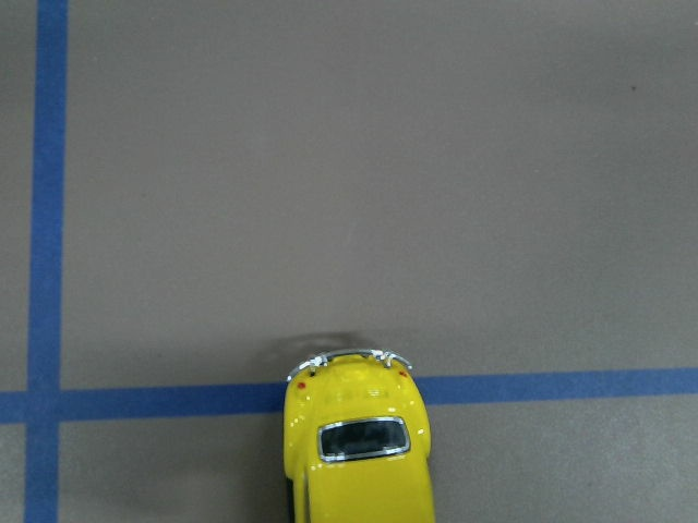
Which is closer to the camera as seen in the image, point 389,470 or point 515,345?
point 389,470

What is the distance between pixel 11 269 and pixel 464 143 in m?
0.17

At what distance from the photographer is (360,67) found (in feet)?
0.62

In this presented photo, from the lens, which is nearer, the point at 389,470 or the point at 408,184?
the point at 389,470

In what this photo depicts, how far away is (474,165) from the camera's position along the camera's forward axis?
0.627 ft

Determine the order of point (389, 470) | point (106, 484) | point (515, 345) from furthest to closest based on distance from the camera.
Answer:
point (515, 345), point (106, 484), point (389, 470)

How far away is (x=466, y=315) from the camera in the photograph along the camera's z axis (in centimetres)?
18.5

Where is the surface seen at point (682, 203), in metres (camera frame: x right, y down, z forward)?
(0.133, -0.023, 0.200)

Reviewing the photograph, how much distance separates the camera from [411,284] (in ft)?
0.60

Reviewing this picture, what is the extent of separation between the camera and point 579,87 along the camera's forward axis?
0.20 m

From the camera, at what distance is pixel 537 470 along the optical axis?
0.18 meters

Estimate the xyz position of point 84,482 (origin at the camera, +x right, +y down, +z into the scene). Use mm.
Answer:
(-87, 73, 165)

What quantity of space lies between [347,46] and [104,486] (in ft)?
0.58

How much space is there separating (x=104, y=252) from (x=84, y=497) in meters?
0.08

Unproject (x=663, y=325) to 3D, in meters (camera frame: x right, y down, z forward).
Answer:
(0.122, 0.025, 0.194)

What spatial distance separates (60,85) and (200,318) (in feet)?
0.31

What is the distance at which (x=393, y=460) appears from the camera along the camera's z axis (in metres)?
0.14

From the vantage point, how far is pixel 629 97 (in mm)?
201

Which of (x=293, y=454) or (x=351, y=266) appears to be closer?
(x=293, y=454)

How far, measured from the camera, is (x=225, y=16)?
18.4 cm

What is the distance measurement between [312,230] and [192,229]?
0.04 metres

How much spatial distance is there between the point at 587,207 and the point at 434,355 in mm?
83

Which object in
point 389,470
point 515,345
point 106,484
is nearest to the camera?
point 389,470
